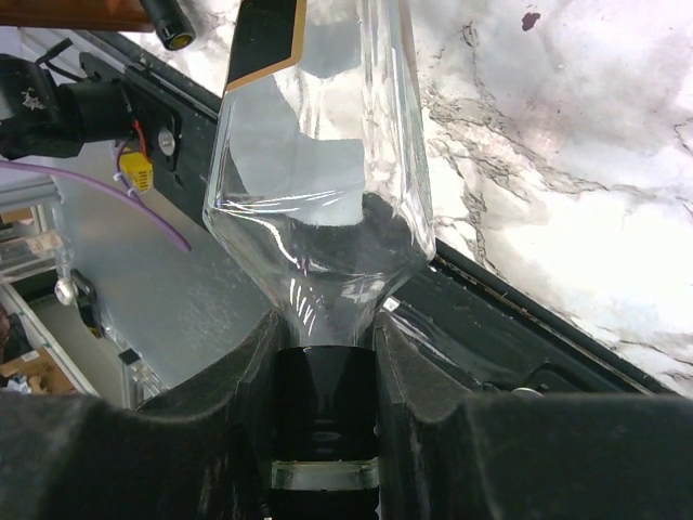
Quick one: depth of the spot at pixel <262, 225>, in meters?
The depth is 0.109 meters.

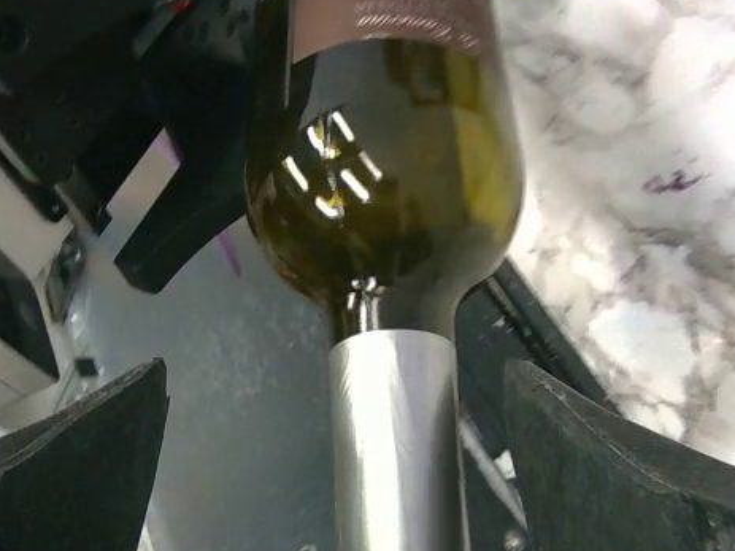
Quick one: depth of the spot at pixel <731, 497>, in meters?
The depth is 0.065 meters.

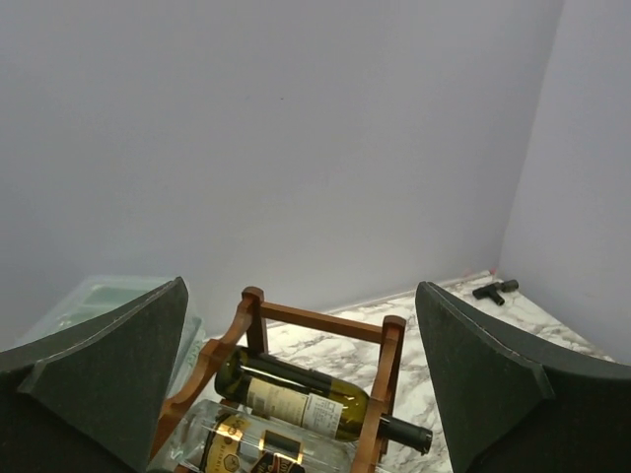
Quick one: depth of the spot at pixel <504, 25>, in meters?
The depth is 0.782 meters.

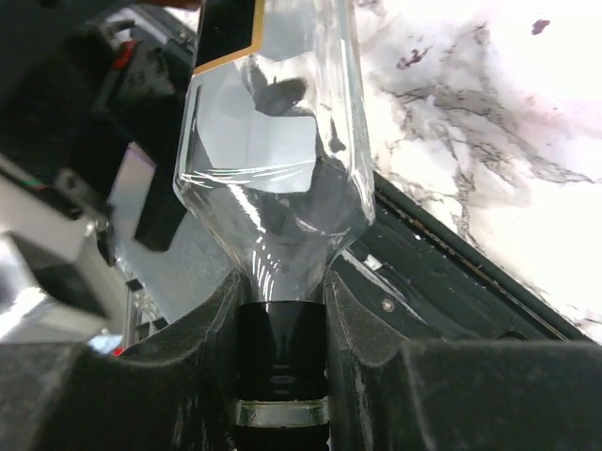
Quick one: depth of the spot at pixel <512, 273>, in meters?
The depth is 0.264 meters.

